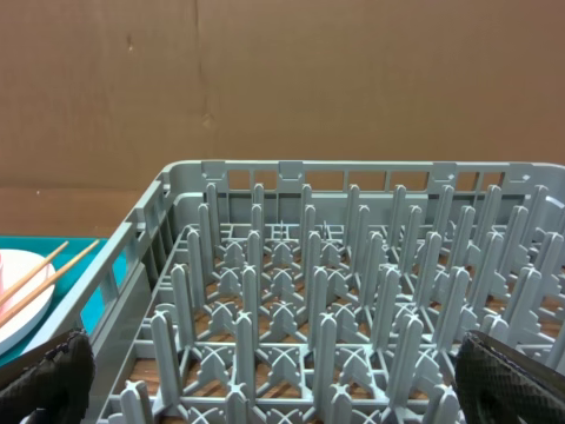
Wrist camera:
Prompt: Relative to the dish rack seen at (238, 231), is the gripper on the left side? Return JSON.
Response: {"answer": false}

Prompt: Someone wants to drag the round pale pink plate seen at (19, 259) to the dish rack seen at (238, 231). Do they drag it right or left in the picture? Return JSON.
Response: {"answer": "right"}

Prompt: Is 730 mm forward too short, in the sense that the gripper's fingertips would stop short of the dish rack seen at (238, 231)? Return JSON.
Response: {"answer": false}

